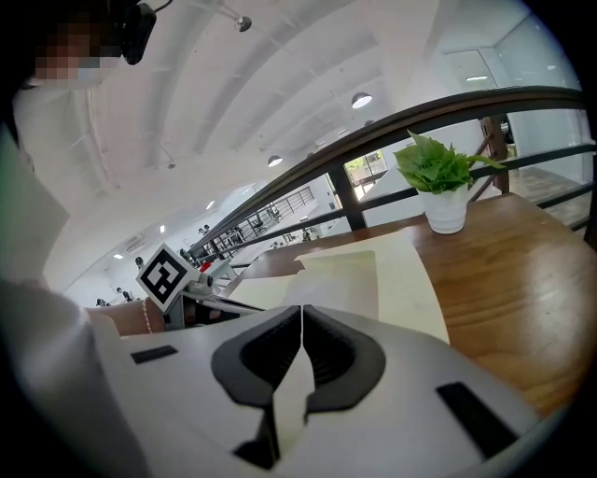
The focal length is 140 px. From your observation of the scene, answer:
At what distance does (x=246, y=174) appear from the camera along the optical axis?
461.6 centimetres

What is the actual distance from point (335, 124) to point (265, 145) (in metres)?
2.867

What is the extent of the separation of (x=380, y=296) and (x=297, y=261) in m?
0.330

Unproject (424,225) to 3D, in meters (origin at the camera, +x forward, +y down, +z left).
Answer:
(0.274, -0.029, -0.297)

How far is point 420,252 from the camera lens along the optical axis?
21.9 cm

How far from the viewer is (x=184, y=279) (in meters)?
0.141

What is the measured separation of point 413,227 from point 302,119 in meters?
5.488

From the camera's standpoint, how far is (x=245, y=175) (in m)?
4.602

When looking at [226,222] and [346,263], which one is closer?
[346,263]

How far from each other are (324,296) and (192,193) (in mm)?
4710

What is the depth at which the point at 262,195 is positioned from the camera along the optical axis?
24.81 inches

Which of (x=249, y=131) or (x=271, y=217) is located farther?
(x=271, y=217)

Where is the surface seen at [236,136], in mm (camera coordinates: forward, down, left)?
(3572, -3093, 1974)

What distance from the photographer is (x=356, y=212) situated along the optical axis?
1.585ft

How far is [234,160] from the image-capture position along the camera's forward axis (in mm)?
4215

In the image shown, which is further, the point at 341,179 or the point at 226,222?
the point at 226,222

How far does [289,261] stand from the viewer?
1.565 feet
